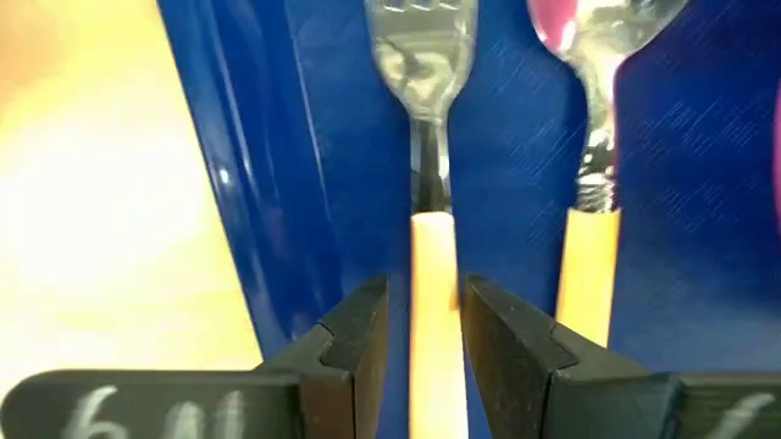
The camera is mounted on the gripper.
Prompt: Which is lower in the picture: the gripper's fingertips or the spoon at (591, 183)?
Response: the gripper's fingertips

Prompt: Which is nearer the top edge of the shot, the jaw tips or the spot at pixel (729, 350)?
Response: the jaw tips

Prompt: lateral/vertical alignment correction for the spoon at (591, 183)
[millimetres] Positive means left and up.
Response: -42, +30

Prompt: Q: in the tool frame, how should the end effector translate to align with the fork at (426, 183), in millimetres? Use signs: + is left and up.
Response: +2, +30

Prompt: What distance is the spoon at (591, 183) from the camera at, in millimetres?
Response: 104

